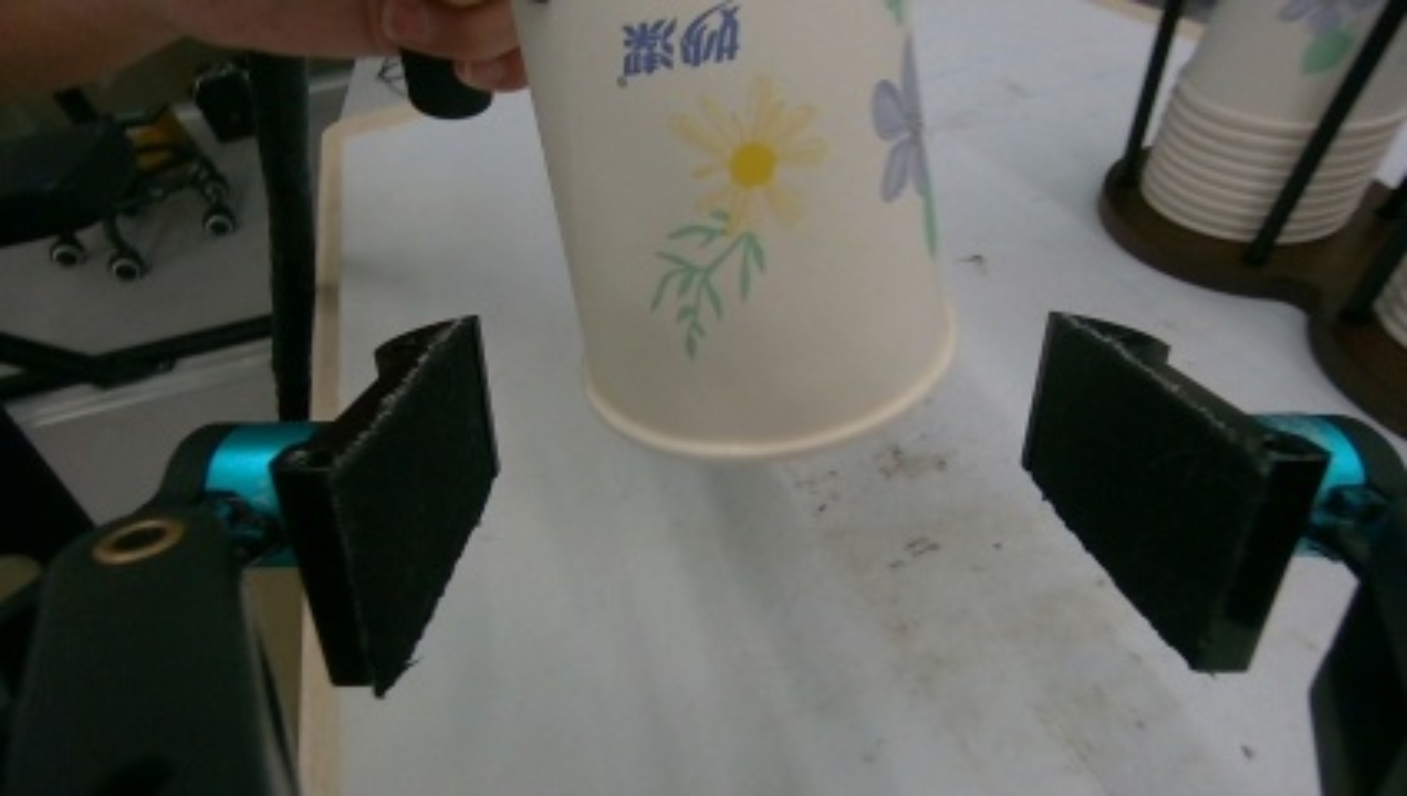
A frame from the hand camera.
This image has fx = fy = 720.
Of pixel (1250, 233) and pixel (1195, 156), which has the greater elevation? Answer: It's pixel (1195, 156).
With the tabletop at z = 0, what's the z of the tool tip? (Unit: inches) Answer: The drop is 3.7 inches.
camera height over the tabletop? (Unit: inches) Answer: The camera is at 7.1 inches.
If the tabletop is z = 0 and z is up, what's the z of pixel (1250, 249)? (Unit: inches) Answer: Its height is 0.6 inches.
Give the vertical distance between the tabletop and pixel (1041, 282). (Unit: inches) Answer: It's 0.0 inches up.
